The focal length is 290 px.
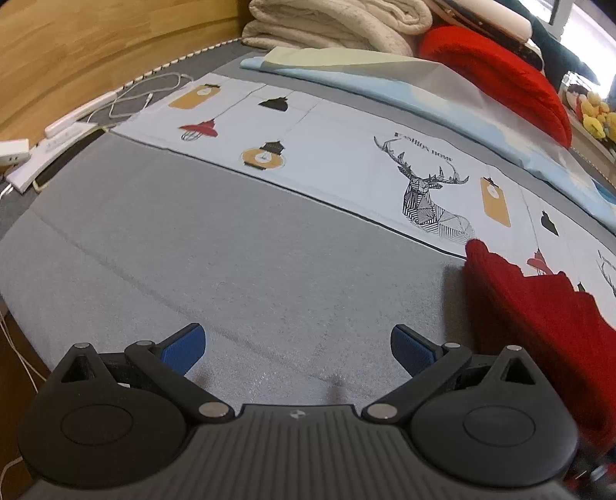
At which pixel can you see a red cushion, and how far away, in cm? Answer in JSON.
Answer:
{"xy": [496, 77], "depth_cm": 53.8}

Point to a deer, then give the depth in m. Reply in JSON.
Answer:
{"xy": [423, 192], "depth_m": 0.410}

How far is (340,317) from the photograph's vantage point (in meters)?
0.276

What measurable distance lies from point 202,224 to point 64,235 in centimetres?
20.1

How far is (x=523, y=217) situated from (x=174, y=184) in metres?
0.604

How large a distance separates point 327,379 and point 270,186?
0.250 metres

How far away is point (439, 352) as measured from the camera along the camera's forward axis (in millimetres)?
96

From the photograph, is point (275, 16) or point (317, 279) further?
point (275, 16)

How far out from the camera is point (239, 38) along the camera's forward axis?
31.79 inches

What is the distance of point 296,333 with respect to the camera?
0.262 metres

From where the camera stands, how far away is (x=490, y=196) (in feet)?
1.440

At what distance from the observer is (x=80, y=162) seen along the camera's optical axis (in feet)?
1.194

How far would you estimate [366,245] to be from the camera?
0.333 meters

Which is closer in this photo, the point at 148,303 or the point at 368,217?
the point at 148,303

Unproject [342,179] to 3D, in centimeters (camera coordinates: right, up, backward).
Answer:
(6.1, 11.1, -39.8)

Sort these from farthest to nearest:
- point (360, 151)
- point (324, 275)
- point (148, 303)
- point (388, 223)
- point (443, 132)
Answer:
point (443, 132), point (360, 151), point (388, 223), point (324, 275), point (148, 303)

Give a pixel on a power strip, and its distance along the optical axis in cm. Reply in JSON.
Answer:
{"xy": [82, 115], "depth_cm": 43.2}

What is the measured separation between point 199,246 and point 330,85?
542 mm

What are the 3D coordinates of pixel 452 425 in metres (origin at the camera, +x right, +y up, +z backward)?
(0.035, -0.038, -0.050)

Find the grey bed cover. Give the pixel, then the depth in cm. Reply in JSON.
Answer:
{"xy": [230, 250], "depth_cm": 30.6}

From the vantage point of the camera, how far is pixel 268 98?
0.530 meters
